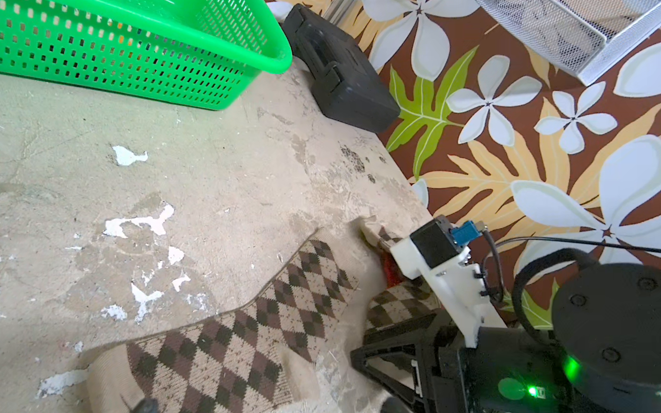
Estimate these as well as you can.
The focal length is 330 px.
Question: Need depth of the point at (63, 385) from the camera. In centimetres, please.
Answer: 15.3 cm

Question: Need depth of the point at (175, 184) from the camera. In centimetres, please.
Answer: 28.7 cm

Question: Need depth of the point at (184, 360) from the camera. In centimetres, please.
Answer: 20.4 cm

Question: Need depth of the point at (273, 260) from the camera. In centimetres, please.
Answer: 32.3 cm

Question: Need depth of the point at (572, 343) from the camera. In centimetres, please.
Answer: 18.4 cm

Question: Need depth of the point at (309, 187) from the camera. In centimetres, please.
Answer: 44.0 cm

